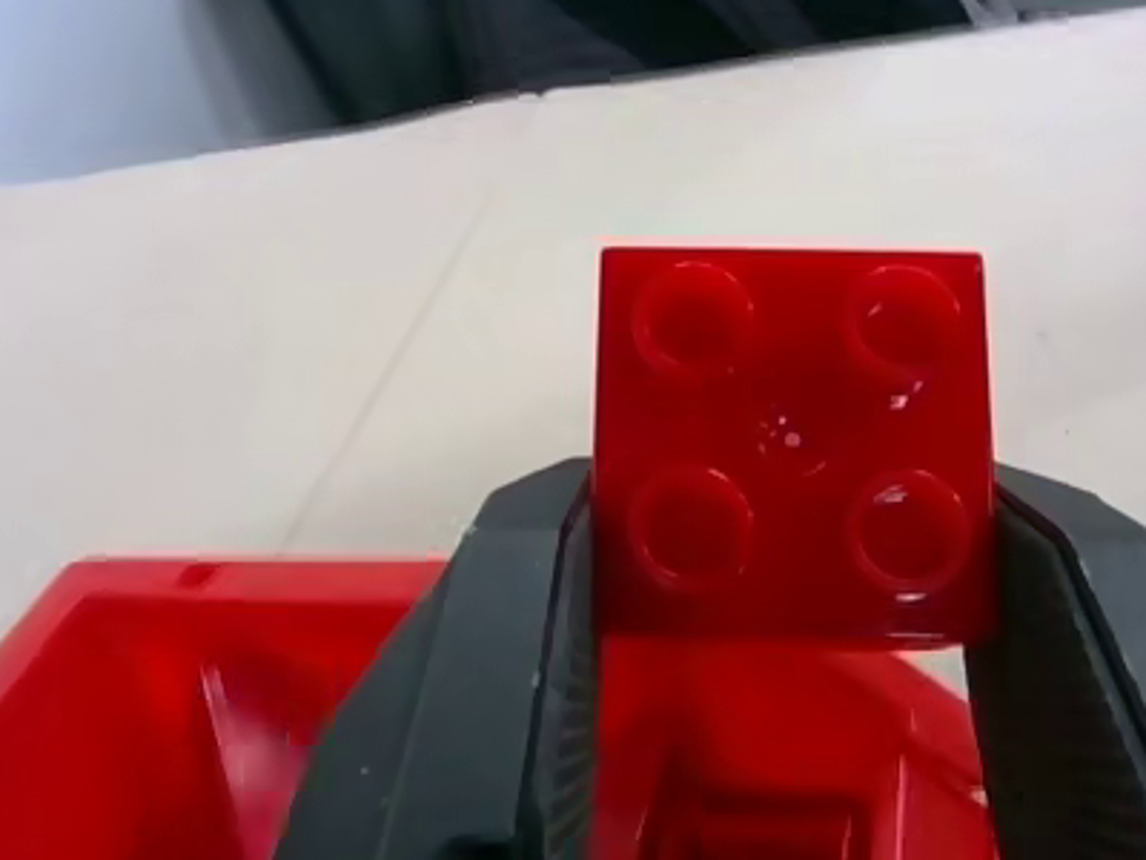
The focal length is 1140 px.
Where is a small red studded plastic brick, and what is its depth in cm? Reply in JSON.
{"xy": [792, 448], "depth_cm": 9.2}
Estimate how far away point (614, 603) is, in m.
0.09
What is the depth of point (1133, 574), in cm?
7.4
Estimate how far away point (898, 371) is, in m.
0.09
